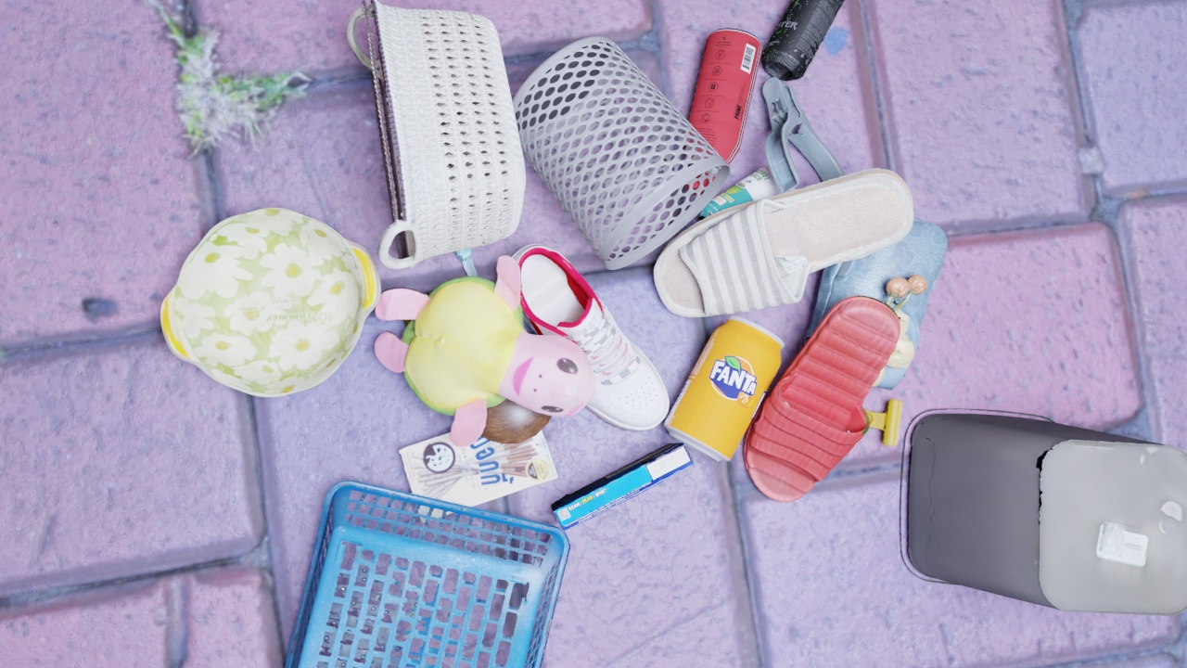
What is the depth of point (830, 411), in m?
0.840
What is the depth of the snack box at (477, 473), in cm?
90.0
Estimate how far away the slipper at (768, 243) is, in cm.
87.2
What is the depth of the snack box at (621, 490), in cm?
88.4
